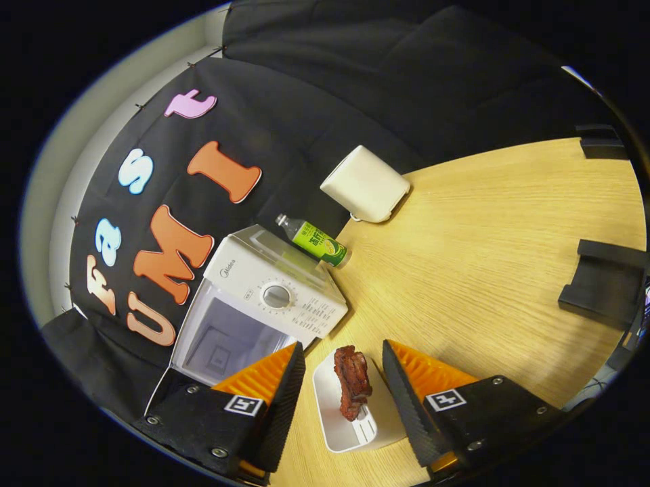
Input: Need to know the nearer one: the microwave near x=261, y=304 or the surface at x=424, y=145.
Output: I'd say the microwave near x=261, y=304.
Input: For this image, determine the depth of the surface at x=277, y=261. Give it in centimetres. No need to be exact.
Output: The depth is 32 cm.
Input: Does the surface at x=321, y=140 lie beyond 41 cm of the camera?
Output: yes
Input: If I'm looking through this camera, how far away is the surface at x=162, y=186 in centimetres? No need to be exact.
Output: The depth is 62 cm.
